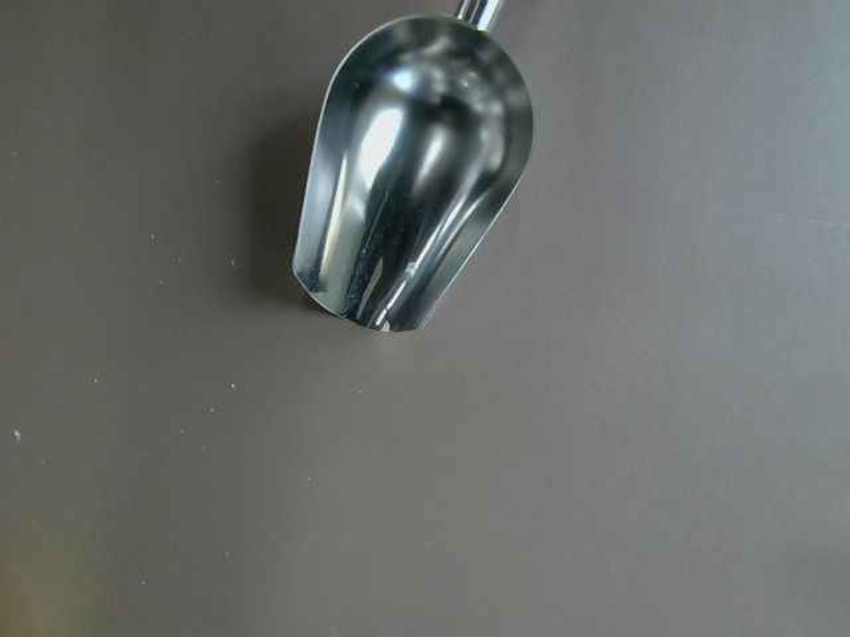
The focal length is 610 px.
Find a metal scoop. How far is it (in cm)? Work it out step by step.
Location: (423, 146)
Edges: (316, 136), (515, 182)
Apparent size = sqrt((515 - 316)^2 + (182 - 136)^2) = 204 px
Actual size: about 9.6 cm
Distance = focal length * actual size / apparent size = 610 * 9.6 / 204 = 28.7 cm
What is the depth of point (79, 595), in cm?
31.6
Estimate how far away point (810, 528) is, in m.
0.328
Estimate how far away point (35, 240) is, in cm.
31.7
